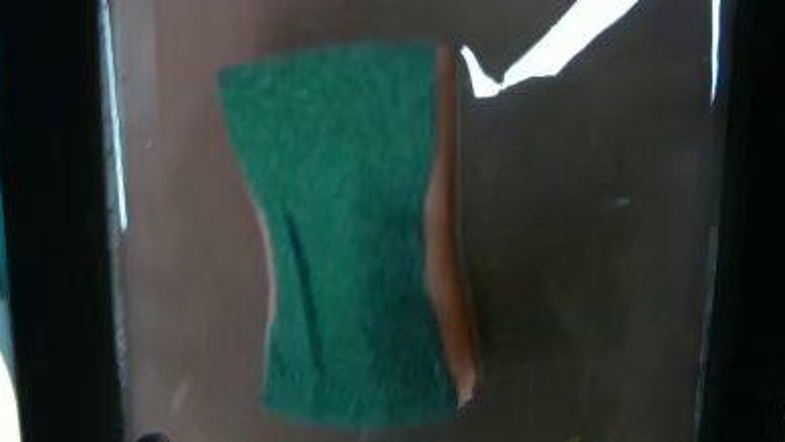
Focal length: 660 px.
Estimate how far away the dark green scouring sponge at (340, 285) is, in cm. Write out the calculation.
Actual span: about 9.1 cm
Edges: (327, 49), (349, 424)
Span in pixels = sqrt((349 - 327)^2 + (424 - 49)^2) = 376 px
Depth = focal length * actual span / span in pixels = 660 * 9.1 / 376 = 16.0 cm
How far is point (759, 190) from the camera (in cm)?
14.6
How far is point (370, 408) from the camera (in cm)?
16.3
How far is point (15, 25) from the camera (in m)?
0.169
